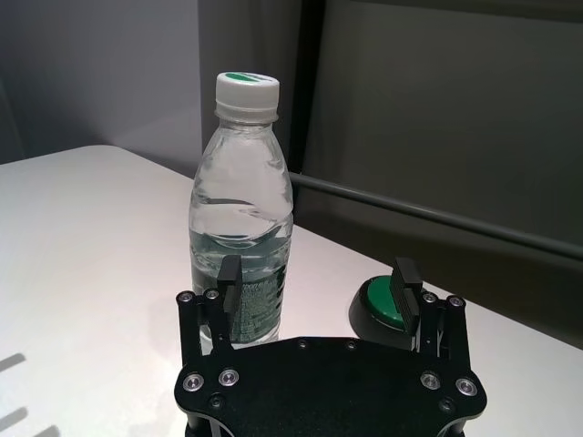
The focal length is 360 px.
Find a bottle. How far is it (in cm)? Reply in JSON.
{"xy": [241, 205], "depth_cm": 17.5}
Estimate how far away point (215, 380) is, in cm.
10.2
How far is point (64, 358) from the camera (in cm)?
27.8
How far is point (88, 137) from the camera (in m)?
0.68
